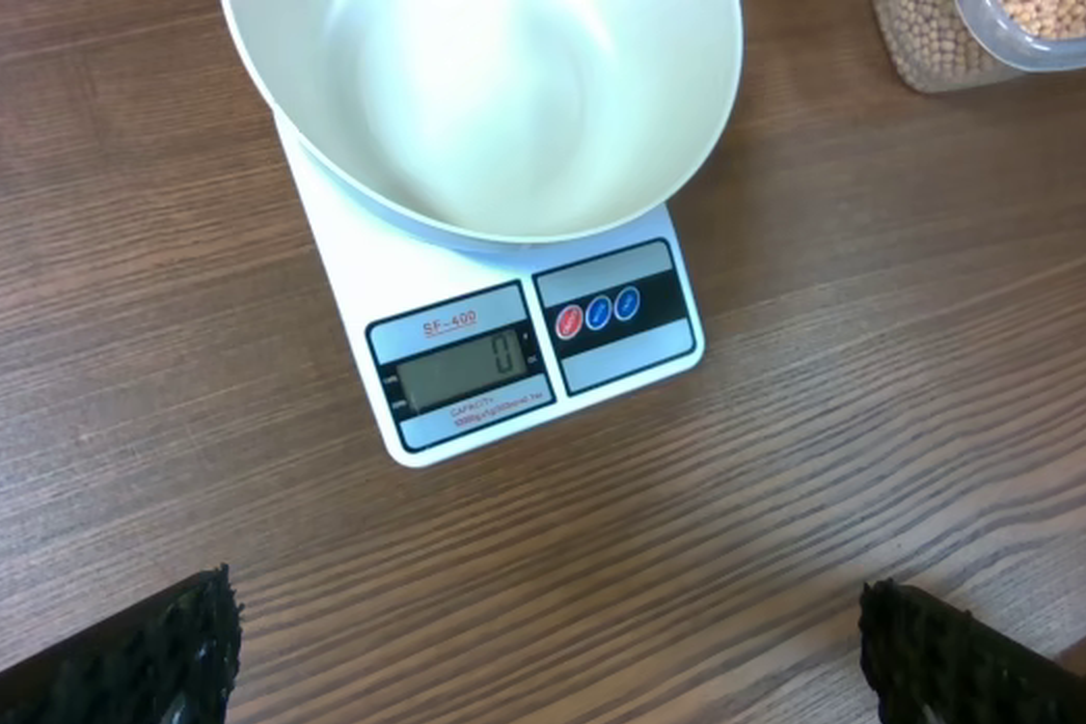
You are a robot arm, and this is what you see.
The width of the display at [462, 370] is 0.02 meters.
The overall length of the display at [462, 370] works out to 0.05 meters.
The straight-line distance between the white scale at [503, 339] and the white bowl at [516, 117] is 0.09 meters.
